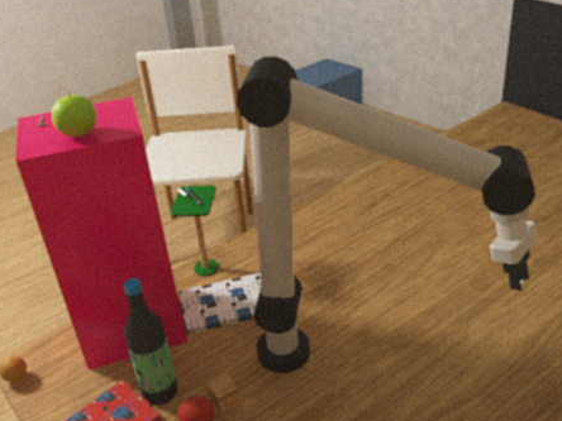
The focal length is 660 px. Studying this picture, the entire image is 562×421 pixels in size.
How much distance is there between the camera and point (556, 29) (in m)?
2.151

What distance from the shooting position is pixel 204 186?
166.9cm

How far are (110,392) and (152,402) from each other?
92 millimetres

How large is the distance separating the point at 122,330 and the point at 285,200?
514 mm

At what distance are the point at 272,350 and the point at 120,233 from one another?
412mm

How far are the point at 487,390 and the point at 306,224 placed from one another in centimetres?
71.8

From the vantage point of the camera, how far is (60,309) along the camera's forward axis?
2766mm

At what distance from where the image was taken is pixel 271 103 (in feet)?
3.511

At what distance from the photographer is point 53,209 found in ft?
4.099

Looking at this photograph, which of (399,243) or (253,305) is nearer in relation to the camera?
(253,305)

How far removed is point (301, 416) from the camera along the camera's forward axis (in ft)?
4.355

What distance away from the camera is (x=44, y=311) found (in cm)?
276.0

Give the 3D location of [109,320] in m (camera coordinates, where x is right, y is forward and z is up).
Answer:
(-0.369, 1.425, -0.237)

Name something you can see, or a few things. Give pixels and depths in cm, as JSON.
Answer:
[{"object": "book", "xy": [220, 302], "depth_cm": 160.6}, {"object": "ball", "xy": [13, 368], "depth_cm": 143.7}, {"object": "bottle", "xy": [148, 348], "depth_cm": 129.0}]

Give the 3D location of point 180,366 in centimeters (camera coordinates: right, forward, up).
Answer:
(-22.3, 146.7, -34.5)

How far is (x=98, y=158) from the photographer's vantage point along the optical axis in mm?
1222
